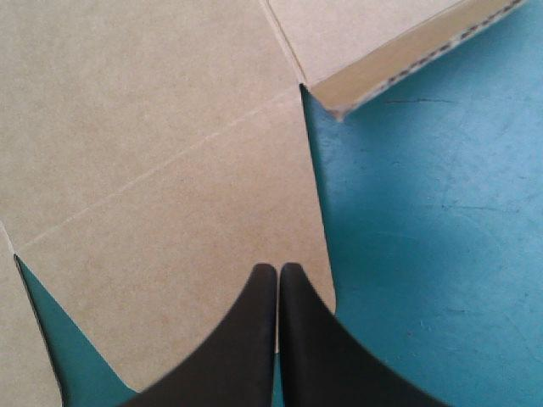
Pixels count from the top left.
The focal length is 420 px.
From the camera, how far is the point at 339,149? about 0.178 metres
What's the z-distance of the box @ 153,153 from the camera? about 0.195 metres
In this image, is the point at 311,339 over 0.05 metres away from the camera? Yes or no? yes
